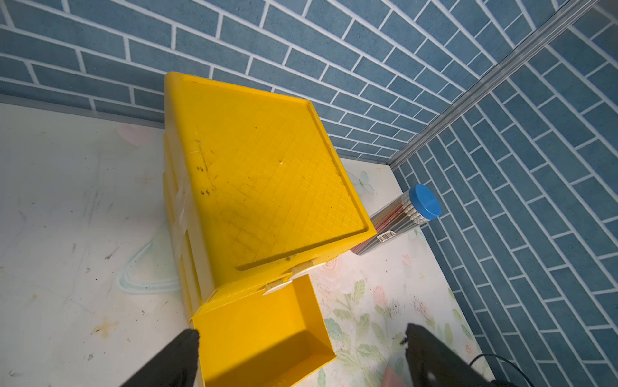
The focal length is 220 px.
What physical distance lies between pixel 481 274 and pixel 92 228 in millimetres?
923

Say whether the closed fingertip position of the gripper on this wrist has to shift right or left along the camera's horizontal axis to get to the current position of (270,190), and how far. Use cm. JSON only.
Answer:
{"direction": "left", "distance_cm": 3.1}

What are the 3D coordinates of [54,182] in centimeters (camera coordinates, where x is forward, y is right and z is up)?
(31.2, -35.8, 3.4)

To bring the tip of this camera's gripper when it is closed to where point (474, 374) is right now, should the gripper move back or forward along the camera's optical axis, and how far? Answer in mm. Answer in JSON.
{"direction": "back", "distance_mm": 30}

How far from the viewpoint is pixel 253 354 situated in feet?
1.09

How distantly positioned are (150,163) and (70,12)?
0.20 meters

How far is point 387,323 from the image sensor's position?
49.1 cm

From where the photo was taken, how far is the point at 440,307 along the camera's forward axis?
0.61 meters

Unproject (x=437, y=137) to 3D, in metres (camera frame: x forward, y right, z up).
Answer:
(0.746, 0.469, 0.224)

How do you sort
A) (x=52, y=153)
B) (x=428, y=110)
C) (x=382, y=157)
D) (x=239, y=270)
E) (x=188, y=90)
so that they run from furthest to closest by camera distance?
1. (x=382, y=157)
2. (x=428, y=110)
3. (x=52, y=153)
4. (x=188, y=90)
5. (x=239, y=270)

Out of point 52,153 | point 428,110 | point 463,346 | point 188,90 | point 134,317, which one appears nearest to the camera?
point 188,90

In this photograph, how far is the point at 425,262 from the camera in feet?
2.21

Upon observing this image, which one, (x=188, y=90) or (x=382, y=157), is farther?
(x=382, y=157)

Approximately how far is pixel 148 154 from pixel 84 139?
0.293ft

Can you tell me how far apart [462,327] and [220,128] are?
2.591ft

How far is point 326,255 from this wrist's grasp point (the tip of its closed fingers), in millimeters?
129

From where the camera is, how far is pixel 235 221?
0.582ft

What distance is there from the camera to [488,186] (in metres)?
0.63

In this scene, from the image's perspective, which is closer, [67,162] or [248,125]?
[248,125]

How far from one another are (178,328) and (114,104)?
39.9 centimetres

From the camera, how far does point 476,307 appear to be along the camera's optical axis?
0.66 meters

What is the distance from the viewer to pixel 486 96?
0.64m

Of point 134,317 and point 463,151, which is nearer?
point 134,317

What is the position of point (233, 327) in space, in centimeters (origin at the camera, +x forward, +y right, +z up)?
(33.5, -10.6, -17.3)

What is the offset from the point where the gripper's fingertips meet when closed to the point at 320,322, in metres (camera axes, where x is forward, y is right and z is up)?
(0.261, 0.030, -0.128)

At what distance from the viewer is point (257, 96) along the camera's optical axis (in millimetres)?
264

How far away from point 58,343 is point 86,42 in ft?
1.27
